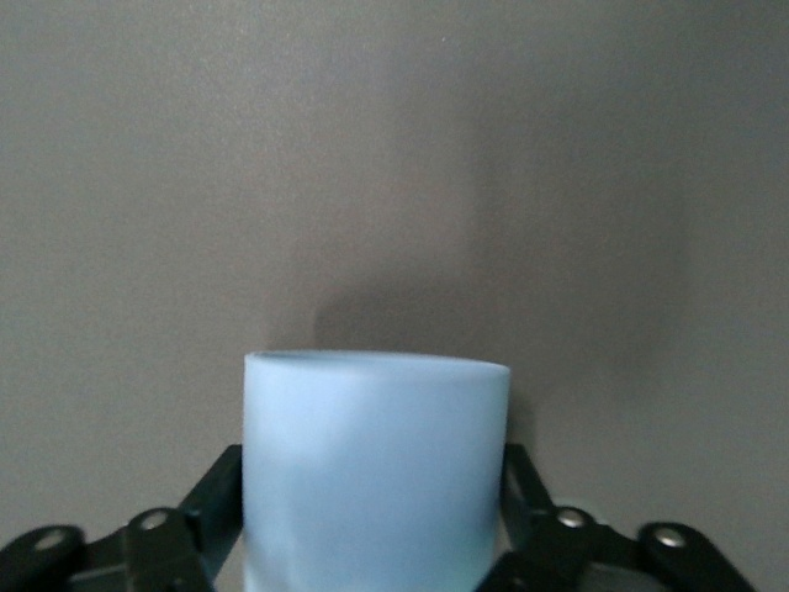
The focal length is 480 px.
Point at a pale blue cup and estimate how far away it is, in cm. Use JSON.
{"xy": [374, 449], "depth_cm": 10.8}
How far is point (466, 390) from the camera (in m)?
0.12
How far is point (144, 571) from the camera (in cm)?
8.6
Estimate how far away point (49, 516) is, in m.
0.18
